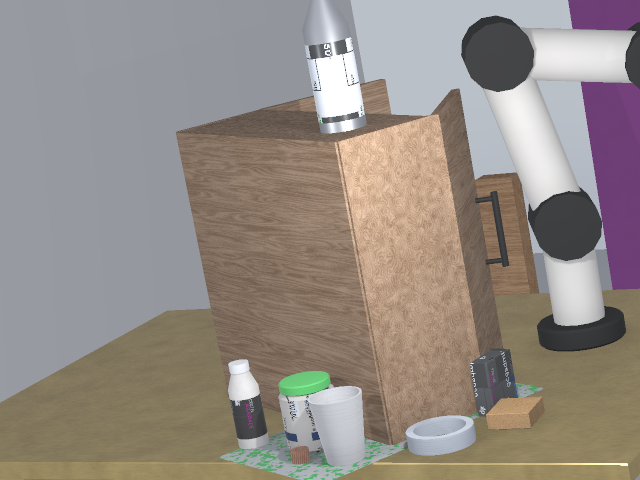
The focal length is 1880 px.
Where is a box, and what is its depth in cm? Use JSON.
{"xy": [515, 413], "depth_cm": 265.7}
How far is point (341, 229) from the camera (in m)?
2.648
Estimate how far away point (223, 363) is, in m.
3.073
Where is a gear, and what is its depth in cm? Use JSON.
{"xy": [300, 455], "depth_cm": 268.0}
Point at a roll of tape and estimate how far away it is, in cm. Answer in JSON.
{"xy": [442, 444], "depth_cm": 260.9}
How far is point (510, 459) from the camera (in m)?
2.542
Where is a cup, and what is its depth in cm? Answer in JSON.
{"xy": [339, 423], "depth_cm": 262.2}
